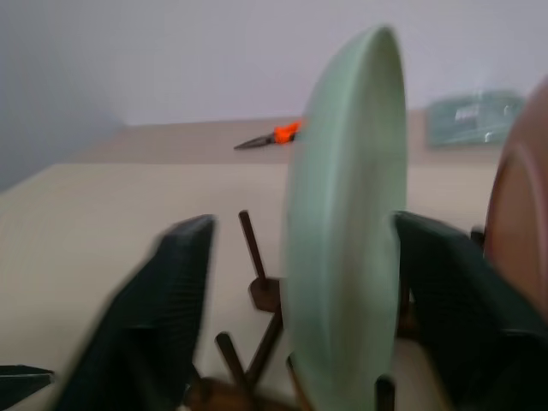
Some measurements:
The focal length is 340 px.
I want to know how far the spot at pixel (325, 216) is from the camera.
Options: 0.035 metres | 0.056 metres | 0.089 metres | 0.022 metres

0.089 metres

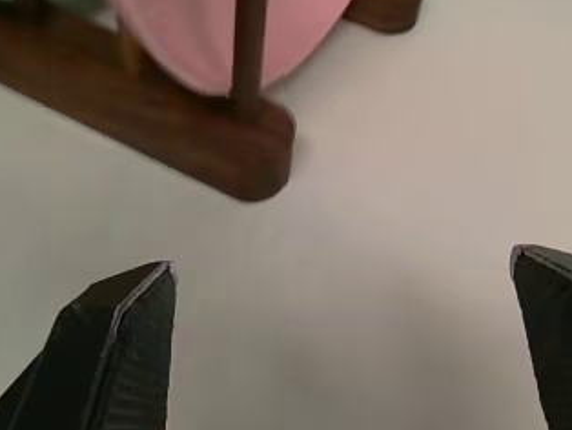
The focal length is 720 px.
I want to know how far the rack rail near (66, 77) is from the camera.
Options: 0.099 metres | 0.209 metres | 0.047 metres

0.209 metres

